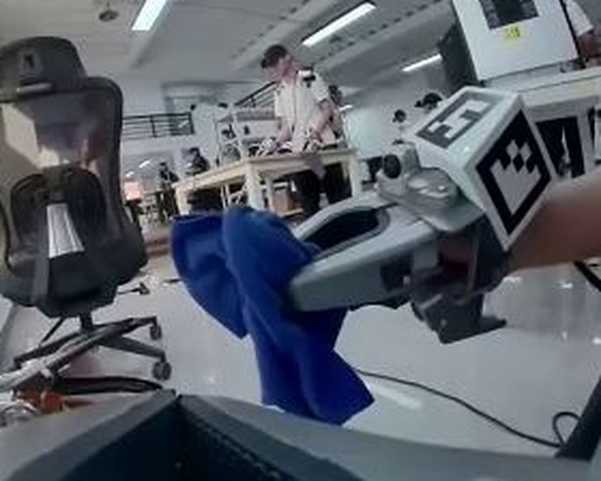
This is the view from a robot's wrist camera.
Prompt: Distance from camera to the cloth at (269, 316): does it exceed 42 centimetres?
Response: no

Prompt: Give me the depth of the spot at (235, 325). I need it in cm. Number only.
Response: 20.9

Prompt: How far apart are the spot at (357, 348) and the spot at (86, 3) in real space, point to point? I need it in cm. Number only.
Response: 370.5

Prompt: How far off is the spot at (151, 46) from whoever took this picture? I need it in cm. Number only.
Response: 353.1

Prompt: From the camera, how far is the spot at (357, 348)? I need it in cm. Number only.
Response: 111.8

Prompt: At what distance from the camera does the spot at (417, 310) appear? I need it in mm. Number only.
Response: 248

